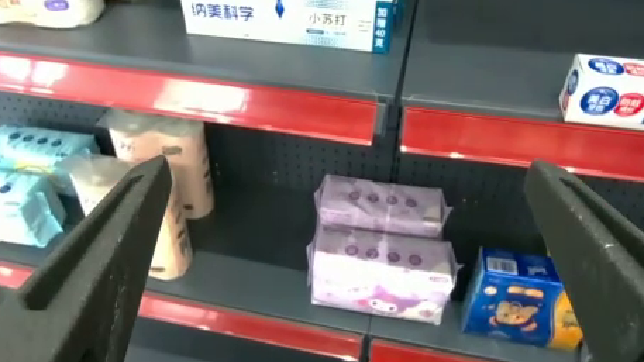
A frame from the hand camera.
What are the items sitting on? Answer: They are on dark grey shelves with red strips along the front.
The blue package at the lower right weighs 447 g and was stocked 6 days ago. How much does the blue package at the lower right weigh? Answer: 447 g
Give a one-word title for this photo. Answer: Shelves
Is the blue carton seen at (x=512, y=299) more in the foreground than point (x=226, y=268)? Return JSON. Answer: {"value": true}
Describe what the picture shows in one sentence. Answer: A gripper with two dark fingers faces dark shelves with red edge strips, which hold purple packs, a blue package, boxes and other packaged goods.
